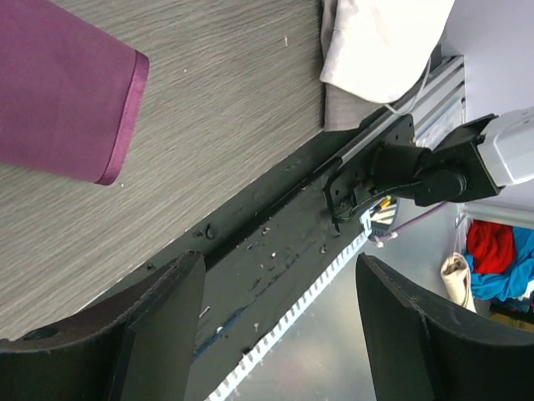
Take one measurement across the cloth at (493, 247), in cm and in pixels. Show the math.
Physical size ≈ 10.6 cm
Endpoints: (468, 247), (514, 247)
Size in pixels = 514 − 468 = 46 px
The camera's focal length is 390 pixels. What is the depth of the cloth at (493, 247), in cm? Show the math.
Distance from the camera = focal length × physical size / size in pixels = 390 × 10.6 / 46 = 89.9 cm
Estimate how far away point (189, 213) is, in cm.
30.3
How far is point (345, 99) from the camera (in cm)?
39.4
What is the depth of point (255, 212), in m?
0.381
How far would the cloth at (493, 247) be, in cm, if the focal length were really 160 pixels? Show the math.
Distance from the camera = focal length × physical size / size in pixels = 160 × 10.6 / 46 = 36.9 cm
